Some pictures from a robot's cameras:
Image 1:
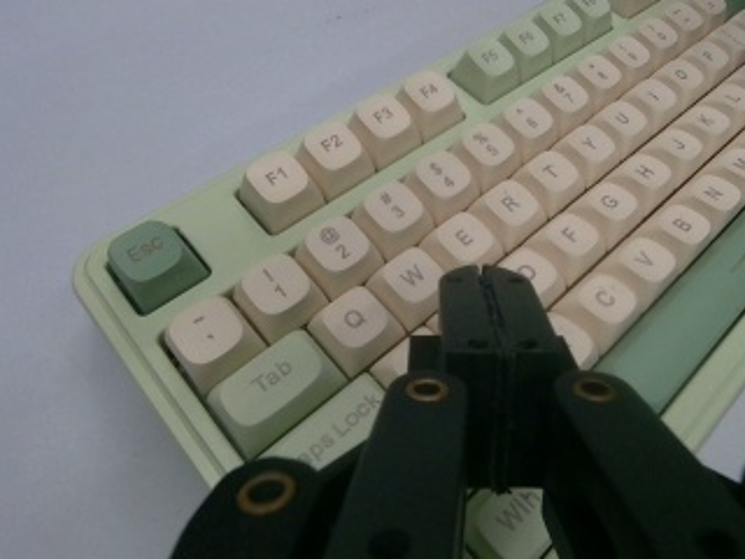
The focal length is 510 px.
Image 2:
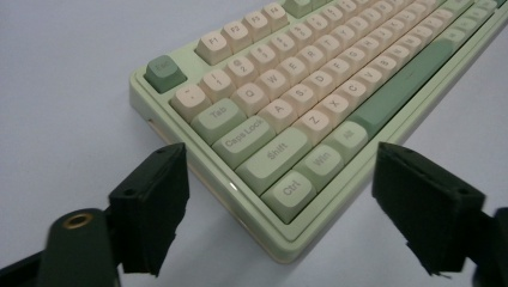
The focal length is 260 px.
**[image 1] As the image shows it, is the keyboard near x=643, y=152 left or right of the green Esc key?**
right

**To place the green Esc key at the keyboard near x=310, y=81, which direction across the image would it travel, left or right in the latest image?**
right

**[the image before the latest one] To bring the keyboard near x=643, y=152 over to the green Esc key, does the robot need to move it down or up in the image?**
down

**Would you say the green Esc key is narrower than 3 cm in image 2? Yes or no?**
yes

